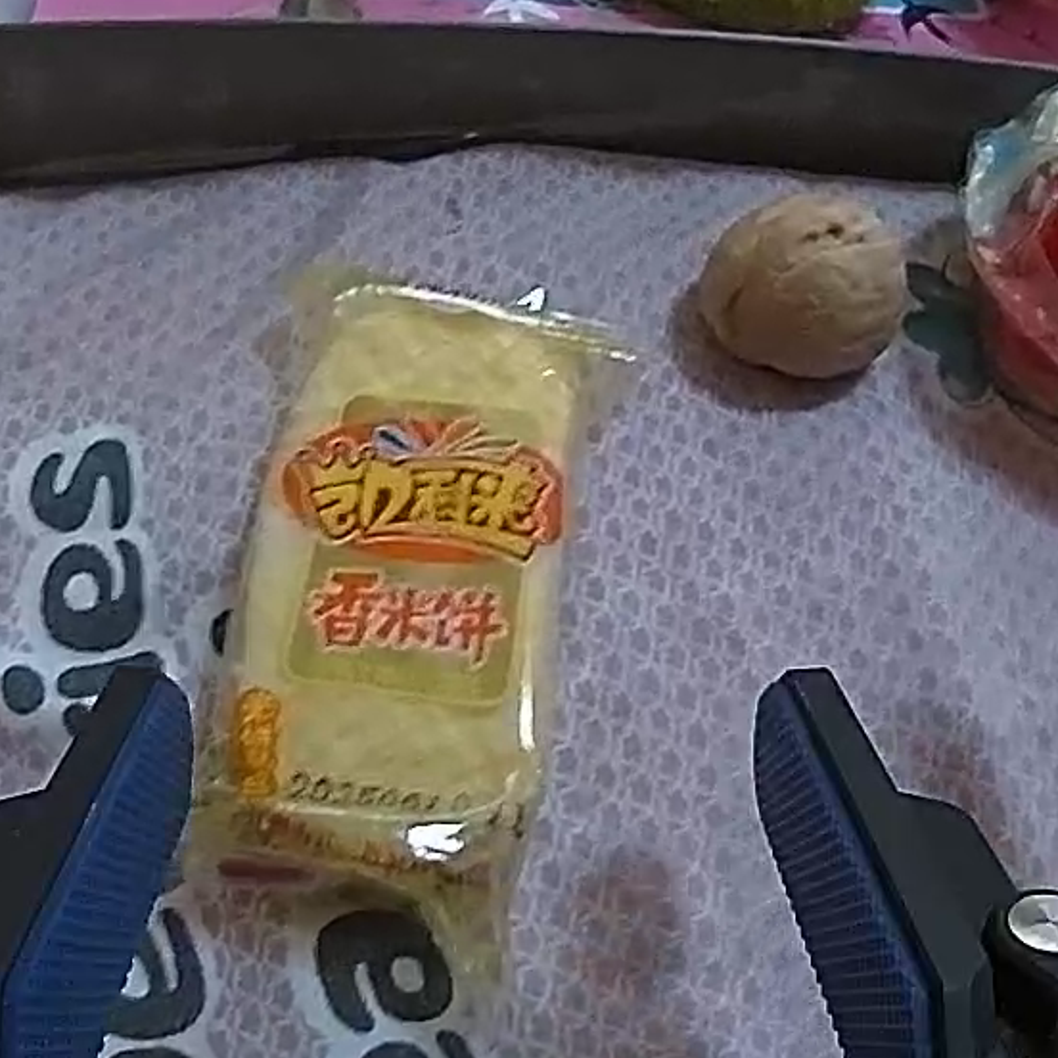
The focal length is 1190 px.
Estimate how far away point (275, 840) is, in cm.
12.5
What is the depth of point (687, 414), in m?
0.18
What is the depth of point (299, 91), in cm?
20.3
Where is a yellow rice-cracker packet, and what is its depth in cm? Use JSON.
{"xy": [380, 735], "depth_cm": 13.1}
